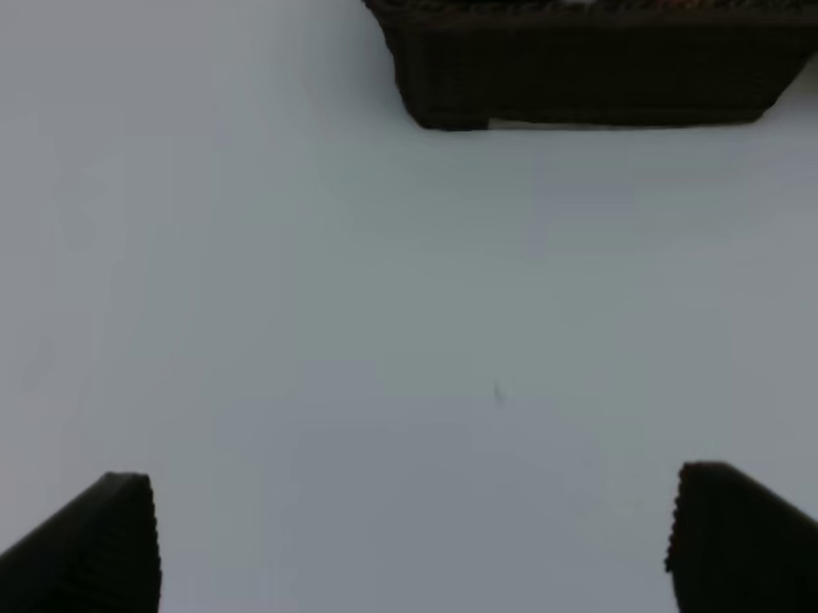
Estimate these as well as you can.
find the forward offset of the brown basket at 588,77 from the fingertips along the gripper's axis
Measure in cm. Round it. 40
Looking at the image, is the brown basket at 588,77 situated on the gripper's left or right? right
